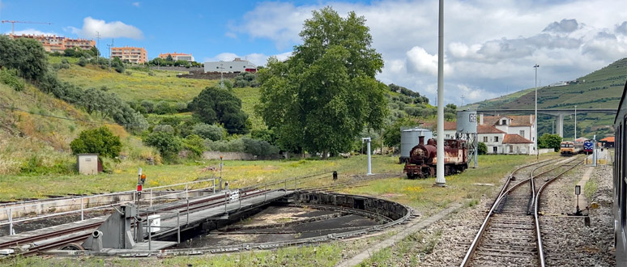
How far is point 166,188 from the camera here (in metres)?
26.9

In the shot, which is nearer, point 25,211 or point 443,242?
point 443,242

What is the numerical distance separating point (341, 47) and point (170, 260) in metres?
42.8

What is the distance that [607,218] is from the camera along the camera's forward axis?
14.3m

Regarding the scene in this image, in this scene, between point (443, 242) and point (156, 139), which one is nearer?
point (443, 242)

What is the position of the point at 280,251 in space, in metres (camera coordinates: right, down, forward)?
(-0.74, 2.68, 10.49)

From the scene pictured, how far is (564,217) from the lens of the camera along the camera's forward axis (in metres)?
15.1

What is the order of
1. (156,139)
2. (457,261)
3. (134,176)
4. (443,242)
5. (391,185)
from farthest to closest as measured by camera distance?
(156,139), (134,176), (391,185), (443,242), (457,261)

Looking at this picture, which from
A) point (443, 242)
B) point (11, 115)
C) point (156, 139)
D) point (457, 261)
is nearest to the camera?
point (457, 261)

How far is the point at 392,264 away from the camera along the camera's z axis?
30.9ft

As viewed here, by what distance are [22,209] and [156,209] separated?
7068 millimetres

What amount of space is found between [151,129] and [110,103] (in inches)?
229

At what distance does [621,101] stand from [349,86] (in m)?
45.5

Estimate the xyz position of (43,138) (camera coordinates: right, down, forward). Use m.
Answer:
(-21.90, 0.43, 37.47)

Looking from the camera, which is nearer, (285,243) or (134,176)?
(285,243)

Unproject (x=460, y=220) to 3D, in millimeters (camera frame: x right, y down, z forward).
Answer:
(4724, 2798, 14852)

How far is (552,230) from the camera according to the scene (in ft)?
43.1

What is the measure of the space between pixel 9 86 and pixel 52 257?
1640 inches

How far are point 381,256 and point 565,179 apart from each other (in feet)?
82.6

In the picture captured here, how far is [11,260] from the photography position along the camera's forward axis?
9836 mm

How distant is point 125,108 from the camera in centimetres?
6212

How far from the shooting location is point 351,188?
2614cm

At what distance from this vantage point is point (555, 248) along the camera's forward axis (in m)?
10.9
